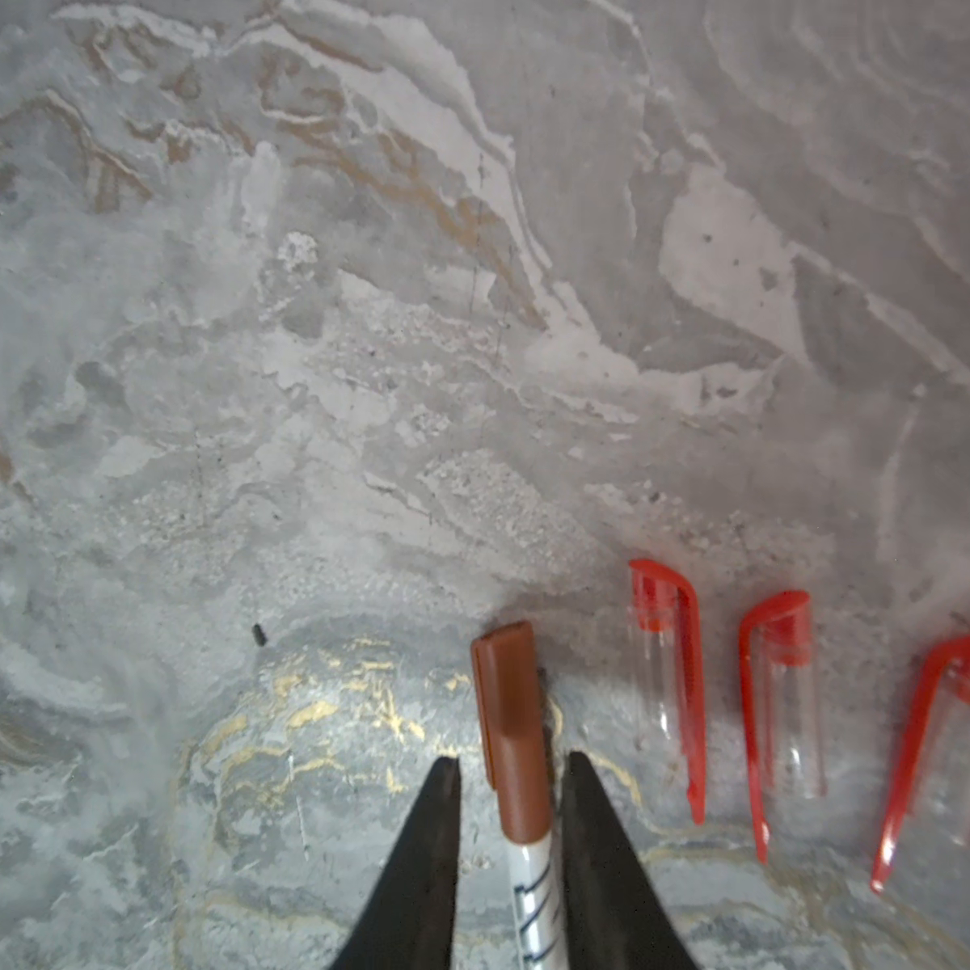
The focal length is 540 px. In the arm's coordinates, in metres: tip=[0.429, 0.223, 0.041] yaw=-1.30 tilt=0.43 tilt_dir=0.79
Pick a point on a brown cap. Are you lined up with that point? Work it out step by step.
Brown cap: pixel (508, 722)
Where the gripper would land: (518, 736)
Gap right in the picture: about -0.001 m
Gap up in the picture: about 0.003 m
Picture right, in the arm's axes = (cos(yaw), sin(yaw)) = (cos(-1.30), sin(-1.30)) = (0.267, -0.964)
Picture up, in the arm's axes = (-sin(yaw), cos(yaw)) = (0.964, 0.267)
Move = gap right * picture right + gap up * picture up = -0.001 * (0.267, -0.964) + 0.003 * (0.964, 0.267) = (0.003, 0.002) m
Goal = tip + move = (0.429, 0.223) + (0.003, 0.002) = (0.432, 0.225) m
Length of the move = sqrt(0.003^2 + 0.002^2) = 0.004 m
Lined up (within 0.02 m)? 0.004 < 0.02, so yes
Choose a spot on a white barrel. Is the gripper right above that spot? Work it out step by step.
White barrel: pixel (535, 908)
Where the gripper would land: (518, 736)
Gap right in the picture: about 0.003 m
Gap up in the picture: about -0.036 m
Picture right, in the arm's axes = (cos(yaw), sin(yaw)) = (cos(-1.30), sin(-1.30)) = (0.267, -0.964)
Picture up, in the arm's axes = (-sin(yaw), cos(yaw)) = (0.964, 0.267)
Move = gap right * picture right + gap up * picture up = 0.003 * (0.267, -0.964) + (-0.036) * (0.964, 0.267) = (-0.034, -0.013) m
Goal = tip + move = (0.429, 0.223) + (-0.034, -0.013) = (0.395, 0.210) m
Length of the move = sqrt((-0.034)^2 + (-0.013)^2) = 0.036 m
Lined up (within 0.02 m)? 0.036 >= 0.02, so no
